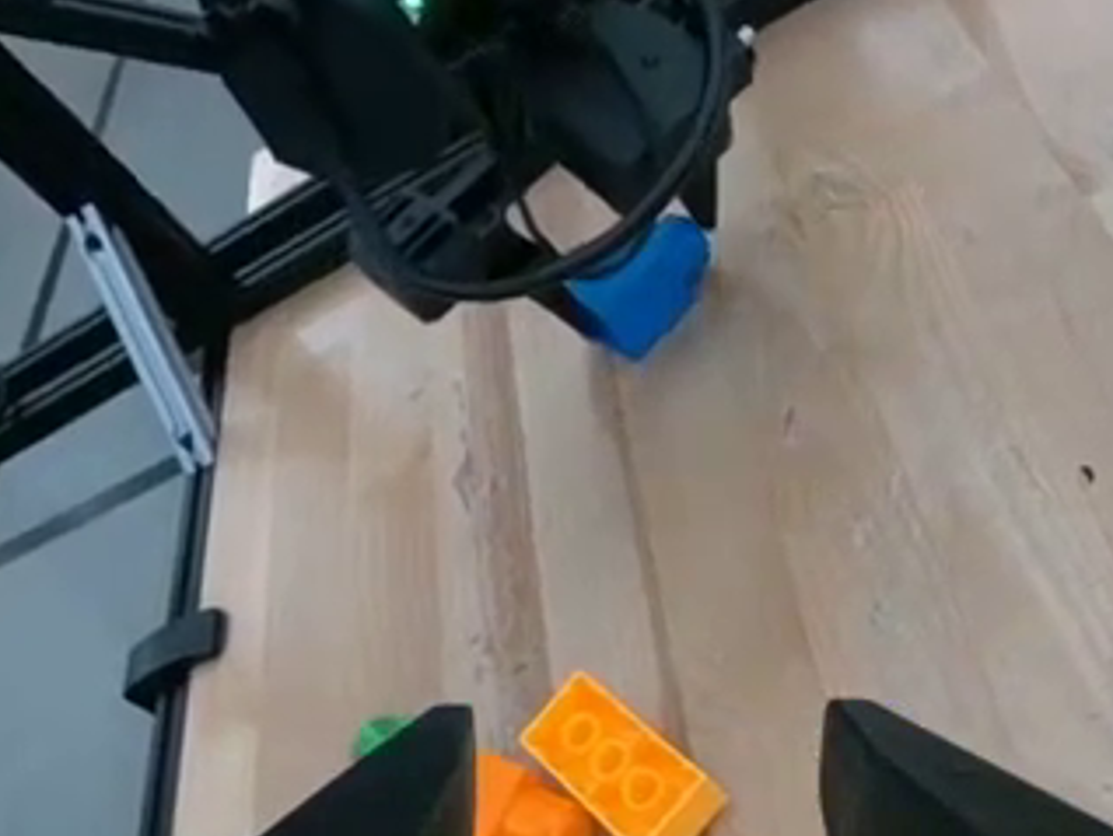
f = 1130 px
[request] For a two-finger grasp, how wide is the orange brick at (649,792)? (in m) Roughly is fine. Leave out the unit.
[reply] 0.03
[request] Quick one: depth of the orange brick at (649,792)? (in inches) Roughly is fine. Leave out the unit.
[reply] 14
